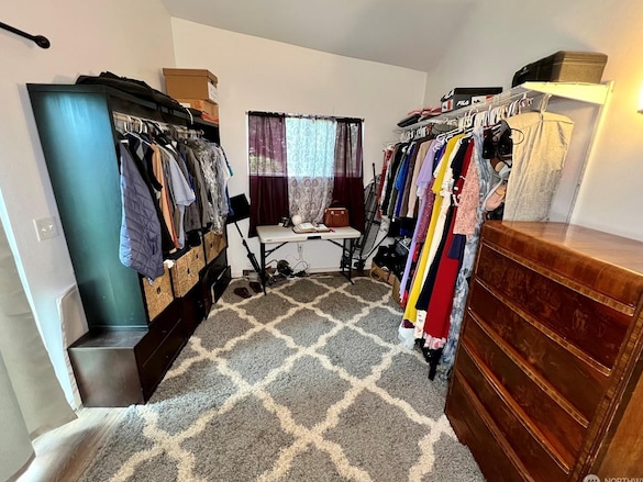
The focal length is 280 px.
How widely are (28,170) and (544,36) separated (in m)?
2.98

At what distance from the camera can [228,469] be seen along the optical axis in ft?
4.38

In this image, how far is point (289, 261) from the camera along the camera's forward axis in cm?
364

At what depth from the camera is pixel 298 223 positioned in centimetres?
322

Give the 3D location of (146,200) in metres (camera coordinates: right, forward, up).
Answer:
(-0.95, 1.50, 0.22)

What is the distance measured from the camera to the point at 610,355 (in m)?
0.78

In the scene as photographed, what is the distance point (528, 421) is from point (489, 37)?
2576 mm

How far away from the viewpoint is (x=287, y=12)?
245 cm

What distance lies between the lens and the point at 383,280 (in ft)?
11.5

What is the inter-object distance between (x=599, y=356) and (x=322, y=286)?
105 inches

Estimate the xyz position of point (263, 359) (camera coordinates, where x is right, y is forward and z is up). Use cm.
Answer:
(-44, 208, -89)

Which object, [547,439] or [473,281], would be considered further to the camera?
[473,281]

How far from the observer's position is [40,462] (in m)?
1.34

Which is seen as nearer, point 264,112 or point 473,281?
point 473,281

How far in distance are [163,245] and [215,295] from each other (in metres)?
1.27

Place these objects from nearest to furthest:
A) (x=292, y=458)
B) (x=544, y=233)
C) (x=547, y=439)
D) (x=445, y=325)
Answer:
(x=547, y=439) < (x=544, y=233) < (x=292, y=458) < (x=445, y=325)

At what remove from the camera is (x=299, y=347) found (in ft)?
7.32

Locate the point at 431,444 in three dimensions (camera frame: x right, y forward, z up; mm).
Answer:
(581, 1493, -1079)

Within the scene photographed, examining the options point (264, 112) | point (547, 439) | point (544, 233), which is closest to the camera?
point (547, 439)

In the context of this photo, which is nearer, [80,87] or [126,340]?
[80,87]

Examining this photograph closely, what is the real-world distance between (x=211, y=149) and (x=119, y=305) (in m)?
1.50

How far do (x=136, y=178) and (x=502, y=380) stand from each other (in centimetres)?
200

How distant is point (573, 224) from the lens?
4.92 feet
